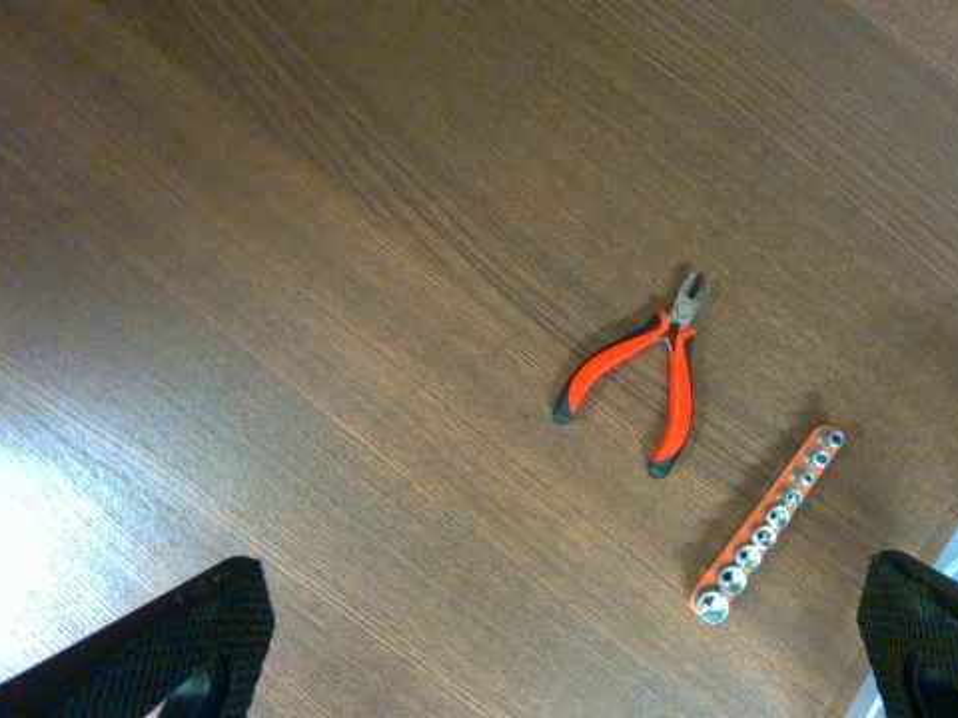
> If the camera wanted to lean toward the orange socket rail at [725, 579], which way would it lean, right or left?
Right.
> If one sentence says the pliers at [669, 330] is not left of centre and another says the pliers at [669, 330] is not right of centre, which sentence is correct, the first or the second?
The first.
